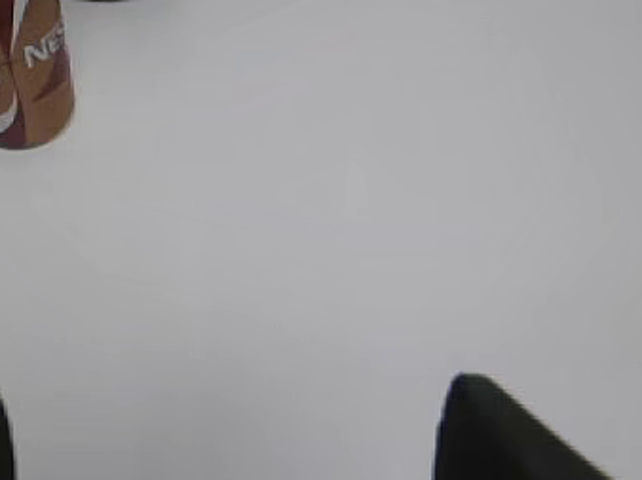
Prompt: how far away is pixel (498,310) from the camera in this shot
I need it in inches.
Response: Pixel (498,310) sits about 16.4 in away.

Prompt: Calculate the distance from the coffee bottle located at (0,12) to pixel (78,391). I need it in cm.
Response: About 16.4 cm.

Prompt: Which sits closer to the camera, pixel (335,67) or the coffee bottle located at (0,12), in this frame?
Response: The coffee bottle located at (0,12) sits closer.

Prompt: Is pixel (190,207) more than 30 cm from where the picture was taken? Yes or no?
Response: yes

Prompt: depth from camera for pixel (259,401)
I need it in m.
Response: Around 0.377 m.

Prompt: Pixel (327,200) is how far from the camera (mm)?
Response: About 446 mm.

